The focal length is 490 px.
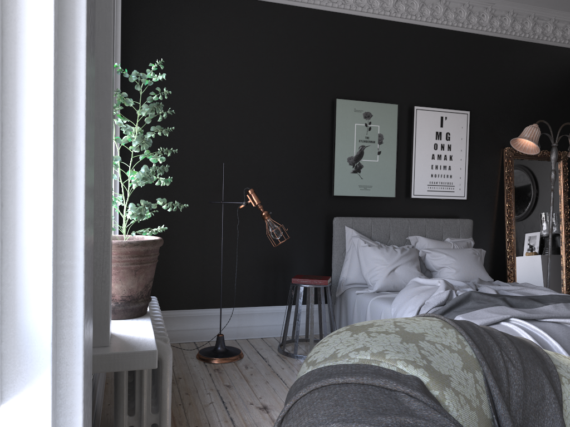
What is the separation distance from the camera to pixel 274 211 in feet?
17.2

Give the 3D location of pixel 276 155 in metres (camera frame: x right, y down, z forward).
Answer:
(-0.09, -0.71, 5.23)

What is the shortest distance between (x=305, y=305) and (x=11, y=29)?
5.00 metres

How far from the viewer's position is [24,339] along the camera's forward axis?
0.57 m

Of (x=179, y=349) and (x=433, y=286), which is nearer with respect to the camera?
(x=433, y=286)

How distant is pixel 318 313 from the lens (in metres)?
5.43

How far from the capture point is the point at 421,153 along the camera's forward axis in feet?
18.7

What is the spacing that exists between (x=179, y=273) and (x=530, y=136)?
3.98 metres

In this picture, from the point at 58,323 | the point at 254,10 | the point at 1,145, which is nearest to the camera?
the point at 1,145

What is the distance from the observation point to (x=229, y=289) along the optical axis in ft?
16.8

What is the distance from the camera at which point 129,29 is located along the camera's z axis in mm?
4729

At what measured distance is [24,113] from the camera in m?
0.56

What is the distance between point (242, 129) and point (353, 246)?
5.53 feet

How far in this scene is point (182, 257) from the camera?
16.3 feet

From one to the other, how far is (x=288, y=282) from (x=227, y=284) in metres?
0.66

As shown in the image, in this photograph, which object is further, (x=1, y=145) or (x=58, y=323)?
(x=58, y=323)

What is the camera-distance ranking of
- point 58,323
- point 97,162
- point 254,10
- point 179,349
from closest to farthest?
point 58,323 → point 97,162 → point 179,349 → point 254,10

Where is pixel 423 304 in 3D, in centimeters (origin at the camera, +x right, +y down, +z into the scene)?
(109, 64, 389)

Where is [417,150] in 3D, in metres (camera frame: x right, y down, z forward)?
(1.52, -0.84, 5.68)

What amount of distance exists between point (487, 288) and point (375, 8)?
3.27 metres

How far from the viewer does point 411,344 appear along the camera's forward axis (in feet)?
3.51

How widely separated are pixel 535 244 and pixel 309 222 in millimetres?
2976

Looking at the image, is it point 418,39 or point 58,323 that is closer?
point 58,323
